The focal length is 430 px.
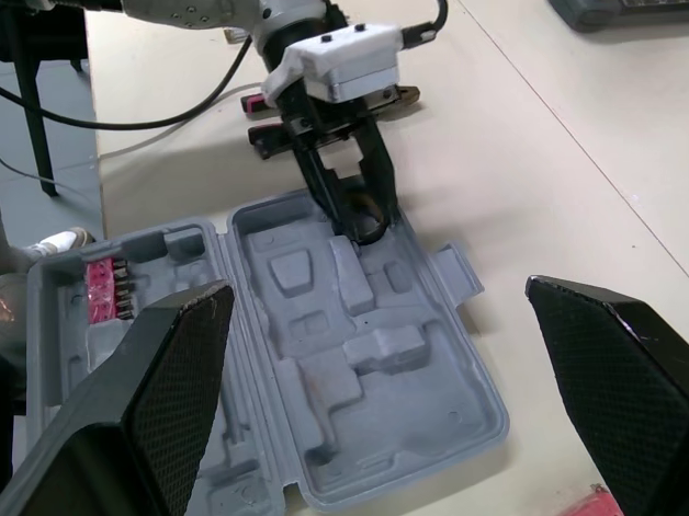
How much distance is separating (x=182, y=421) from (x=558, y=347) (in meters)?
0.075

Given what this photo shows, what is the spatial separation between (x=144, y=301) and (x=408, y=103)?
263 millimetres

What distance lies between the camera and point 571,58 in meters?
0.428

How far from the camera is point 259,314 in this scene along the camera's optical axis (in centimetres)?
26.7

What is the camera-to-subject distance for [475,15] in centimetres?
45.7

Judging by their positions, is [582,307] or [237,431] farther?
[237,431]

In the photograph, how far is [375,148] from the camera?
11.26 inches

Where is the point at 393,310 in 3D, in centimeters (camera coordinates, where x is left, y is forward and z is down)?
(-3.1, 27.7, 3.4)

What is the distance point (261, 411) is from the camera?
0.763 feet

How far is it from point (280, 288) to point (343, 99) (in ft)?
0.413

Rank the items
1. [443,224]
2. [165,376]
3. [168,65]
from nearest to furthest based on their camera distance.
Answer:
[165,376] → [443,224] → [168,65]

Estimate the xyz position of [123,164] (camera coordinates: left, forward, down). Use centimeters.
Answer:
(17.6, 34.1, -7.4)

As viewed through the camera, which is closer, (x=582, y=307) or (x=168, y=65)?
(x=582, y=307)

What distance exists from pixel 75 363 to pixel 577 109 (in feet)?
1.466

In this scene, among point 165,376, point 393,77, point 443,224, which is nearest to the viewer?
point 165,376

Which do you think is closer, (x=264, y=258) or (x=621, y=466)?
(x=621, y=466)

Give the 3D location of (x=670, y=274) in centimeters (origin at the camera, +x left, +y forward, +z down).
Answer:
(-23.8, 31.1, 1.2)

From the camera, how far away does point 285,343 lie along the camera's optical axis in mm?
262

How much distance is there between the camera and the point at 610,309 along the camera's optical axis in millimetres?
74

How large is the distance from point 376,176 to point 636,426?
0.243m

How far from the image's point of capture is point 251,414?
232mm

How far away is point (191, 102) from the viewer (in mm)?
376

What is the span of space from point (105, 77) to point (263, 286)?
0.269 m
